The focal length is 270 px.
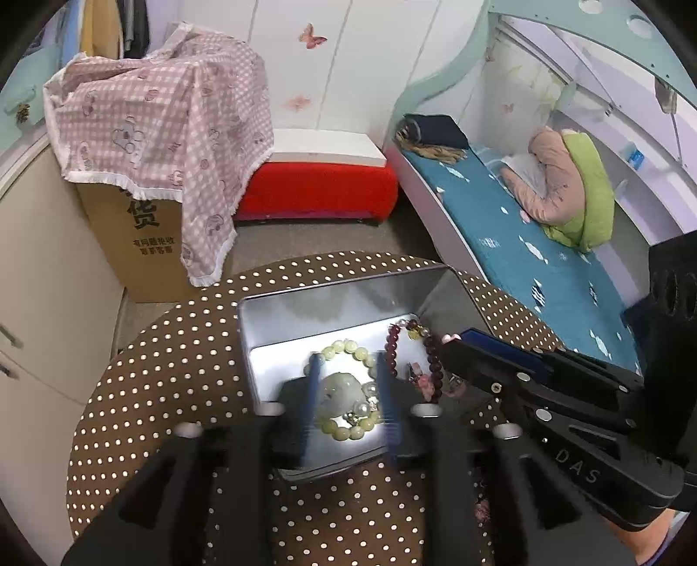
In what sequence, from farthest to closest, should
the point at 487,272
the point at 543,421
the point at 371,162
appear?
the point at 371,162 > the point at 487,272 > the point at 543,421

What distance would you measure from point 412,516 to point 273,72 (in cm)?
143.3

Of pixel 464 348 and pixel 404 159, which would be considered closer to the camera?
pixel 464 348

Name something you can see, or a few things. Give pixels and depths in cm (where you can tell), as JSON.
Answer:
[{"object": "round brown polka-dot table", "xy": [174, 356], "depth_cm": 16.6}, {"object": "pink charm", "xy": [428, 382], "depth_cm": 19.3}, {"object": "blue cover", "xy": [545, 248], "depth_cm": 97.8}, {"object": "open silver tin box", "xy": [279, 326], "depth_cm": 16.8}, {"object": "dark red bead bracelet", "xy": [391, 348]}, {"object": "jade pendant", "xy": [343, 392], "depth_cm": 16.9}]

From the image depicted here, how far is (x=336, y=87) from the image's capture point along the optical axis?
1.031m

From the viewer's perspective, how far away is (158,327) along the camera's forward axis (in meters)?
0.174

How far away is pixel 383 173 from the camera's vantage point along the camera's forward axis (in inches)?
44.42

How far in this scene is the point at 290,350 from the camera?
19.0 centimetres

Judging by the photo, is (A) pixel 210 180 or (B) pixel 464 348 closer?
(B) pixel 464 348

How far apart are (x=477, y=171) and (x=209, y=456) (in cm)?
155.1

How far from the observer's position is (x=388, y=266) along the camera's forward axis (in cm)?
26.2

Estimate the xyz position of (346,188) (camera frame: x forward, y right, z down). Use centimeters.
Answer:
(115.4, -1.4, -46.4)

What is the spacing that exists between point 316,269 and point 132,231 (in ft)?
2.457

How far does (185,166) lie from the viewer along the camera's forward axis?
0.439 metres

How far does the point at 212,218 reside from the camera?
0.569m

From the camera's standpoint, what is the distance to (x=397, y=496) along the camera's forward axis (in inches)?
5.61

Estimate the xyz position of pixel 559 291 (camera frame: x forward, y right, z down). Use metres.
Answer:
(0.822, 0.824, -0.001)

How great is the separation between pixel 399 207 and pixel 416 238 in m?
0.266
